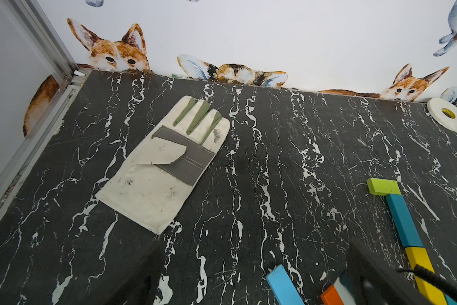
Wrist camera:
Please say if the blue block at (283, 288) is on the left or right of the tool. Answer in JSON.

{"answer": "right"}

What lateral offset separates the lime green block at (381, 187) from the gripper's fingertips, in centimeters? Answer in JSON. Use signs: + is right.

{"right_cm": 26.1}

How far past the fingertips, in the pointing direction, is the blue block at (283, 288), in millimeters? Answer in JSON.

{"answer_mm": 91}

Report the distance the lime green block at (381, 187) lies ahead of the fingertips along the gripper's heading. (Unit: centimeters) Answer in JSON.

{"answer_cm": 24.9}

